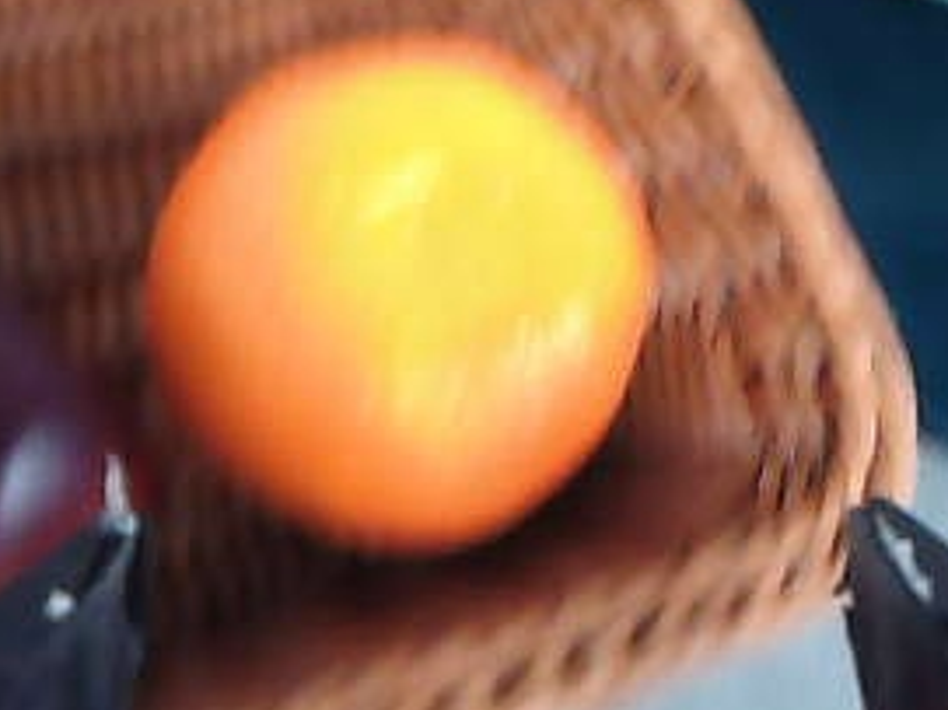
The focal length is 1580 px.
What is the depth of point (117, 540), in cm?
12.0
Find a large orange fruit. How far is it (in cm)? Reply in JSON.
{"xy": [404, 253], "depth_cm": 22.6}
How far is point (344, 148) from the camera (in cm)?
23.3
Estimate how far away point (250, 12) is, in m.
0.304
